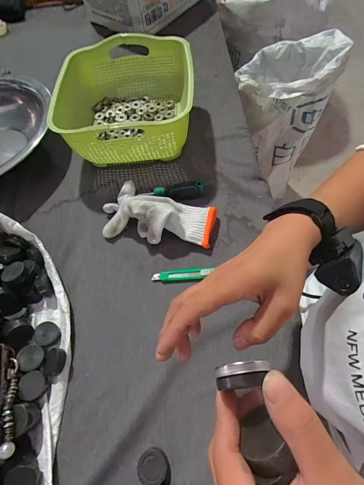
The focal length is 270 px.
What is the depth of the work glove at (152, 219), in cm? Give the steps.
Opposite edges: (102, 207), (215, 222)
True size ≈ 18.3 cm
Apparent size = √((215 - 102)² + (222 - 207)²) = 114 px
Depth = focal length × true size / apparent size = 270 × 18.3 / 114 = 43.3 cm
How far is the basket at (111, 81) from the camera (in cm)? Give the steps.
Opposite edges: (49, 104), (193, 103)
True size ≈ 26.9 cm
Apparent size = √((193 - 49)² + (104 - 103)²) = 144 px
Depth = focal length × true size / apparent size = 270 × 26.9 / 144 = 50.4 cm
